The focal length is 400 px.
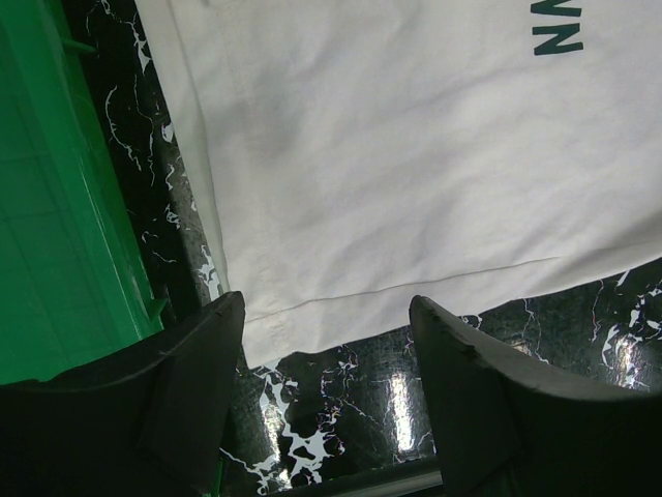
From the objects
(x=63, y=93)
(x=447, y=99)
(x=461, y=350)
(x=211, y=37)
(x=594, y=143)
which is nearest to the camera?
(x=461, y=350)

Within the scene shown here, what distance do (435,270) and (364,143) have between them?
89 mm

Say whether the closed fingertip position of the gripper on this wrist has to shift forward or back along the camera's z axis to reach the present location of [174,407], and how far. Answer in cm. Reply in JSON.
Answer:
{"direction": "back", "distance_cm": 6.4}

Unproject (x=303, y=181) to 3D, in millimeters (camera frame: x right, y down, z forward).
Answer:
(-16, -38, 218)

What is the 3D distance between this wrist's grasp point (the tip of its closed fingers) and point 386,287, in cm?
10.1

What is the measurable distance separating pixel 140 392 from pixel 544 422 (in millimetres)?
66

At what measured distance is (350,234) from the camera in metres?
0.231

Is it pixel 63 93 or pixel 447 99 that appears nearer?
pixel 63 93

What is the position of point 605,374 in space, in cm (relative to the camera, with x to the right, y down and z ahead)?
(20.9, 9.3, 30.5)

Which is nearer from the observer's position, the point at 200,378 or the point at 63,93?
the point at 200,378

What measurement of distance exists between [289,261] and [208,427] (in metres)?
0.130

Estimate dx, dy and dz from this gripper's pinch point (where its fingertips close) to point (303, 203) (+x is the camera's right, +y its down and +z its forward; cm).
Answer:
(-1.4, -4.6, 7.2)

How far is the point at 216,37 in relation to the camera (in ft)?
0.621

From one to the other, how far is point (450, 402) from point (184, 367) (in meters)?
0.066

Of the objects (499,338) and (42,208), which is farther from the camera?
(499,338)

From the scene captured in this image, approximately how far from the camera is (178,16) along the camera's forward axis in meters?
0.184

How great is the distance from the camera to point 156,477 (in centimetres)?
7.9

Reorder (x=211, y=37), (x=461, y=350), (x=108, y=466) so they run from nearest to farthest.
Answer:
(x=108, y=466), (x=461, y=350), (x=211, y=37)

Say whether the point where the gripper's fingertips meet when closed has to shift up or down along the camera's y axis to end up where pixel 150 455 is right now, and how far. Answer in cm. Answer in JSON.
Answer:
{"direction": "down", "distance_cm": 1.8}

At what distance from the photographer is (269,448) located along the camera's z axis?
0.924 ft

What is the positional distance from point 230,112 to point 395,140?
0.087m

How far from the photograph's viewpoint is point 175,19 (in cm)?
18.4

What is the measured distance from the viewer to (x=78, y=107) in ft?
0.476

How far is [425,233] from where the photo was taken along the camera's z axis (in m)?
0.237

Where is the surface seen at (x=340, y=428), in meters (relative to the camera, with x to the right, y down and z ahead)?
(0.006, 0.124, 0.284)

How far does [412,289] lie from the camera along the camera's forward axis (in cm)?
24.7
